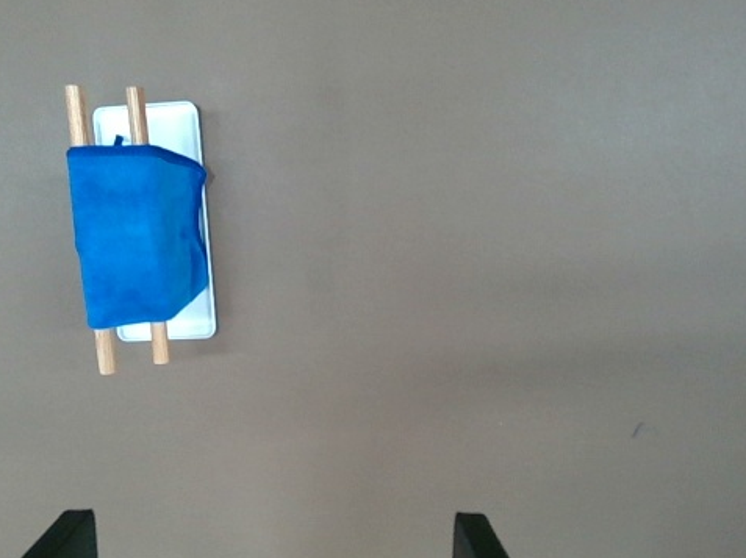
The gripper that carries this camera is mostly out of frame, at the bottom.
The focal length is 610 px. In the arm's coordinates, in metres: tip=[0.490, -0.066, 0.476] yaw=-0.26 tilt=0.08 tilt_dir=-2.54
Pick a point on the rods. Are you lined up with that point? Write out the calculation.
Rods: pixel (105, 352)
Going straight down, the gripper lands at: (326, 312)
Gap right in the image ≈ -0.190 m
Gap up in the image ≈ -0.015 m
Image right, in the arm's axes = (cos(yaw), sin(yaw)) = (cos(-0.26), sin(-0.26)) = (0.966, -0.257)
Image up, in the arm's axes = (-sin(yaw), cos(yaw)) = (0.257, 0.966)
Move = gap right × image right + gap up × image up = -0.190 × (0.966, -0.257) + (-0.015) × (0.257, 0.966) = (-0.187, 0.034) m
New position = tip + move = (0.490, -0.066) + (-0.187, 0.034) = (0.303, -0.032) m
Length of the move = √((-0.187)² + 0.034²) = 0.190 m
Lined up (within 0.02 m)? 0.190 ≥ 0.02, so no
